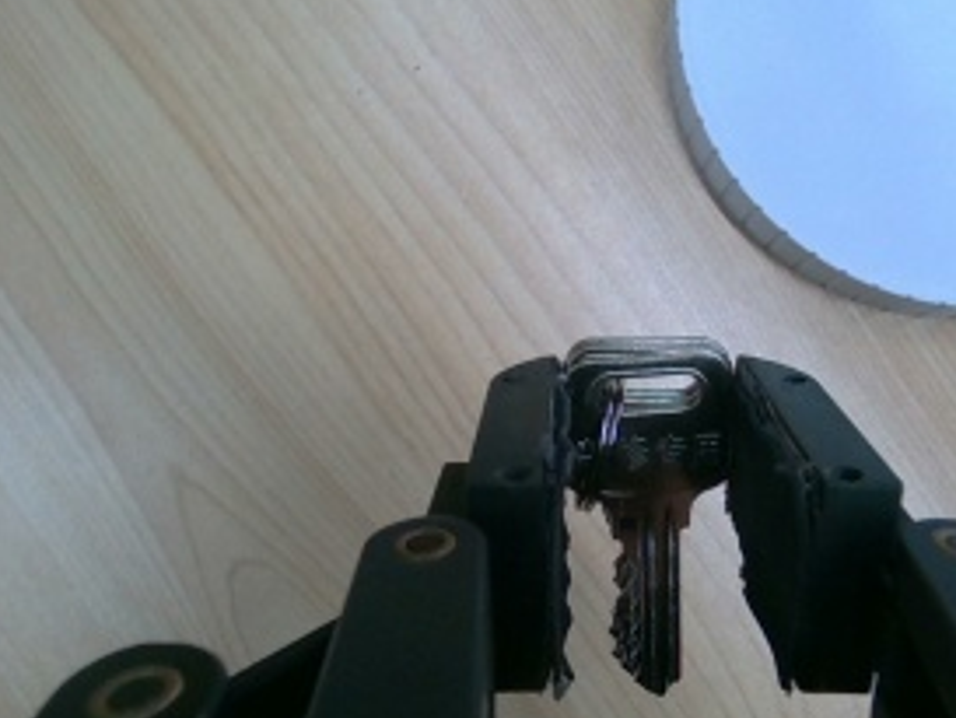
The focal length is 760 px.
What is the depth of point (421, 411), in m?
0.218
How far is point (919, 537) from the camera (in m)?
0.072
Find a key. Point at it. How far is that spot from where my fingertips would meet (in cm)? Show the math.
Where the fingertips would meet: pixel (643, 422), depth ≈ 11.2 cm
Key: pixel (649, 383), depth ≈ 10.3 cm
Forward = object depth - fingertip depth = 10.3 - 11.2 = -0.9 cm
Right of the fingertips ≈ 0.0 cm
Down from the fingertips ≈ -0.6 cm
Distance = √(forward² + right² + down²) = √((-0.9)² + 0.0² + (-0.6)²) = 1.1 cm
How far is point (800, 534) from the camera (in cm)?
7.6
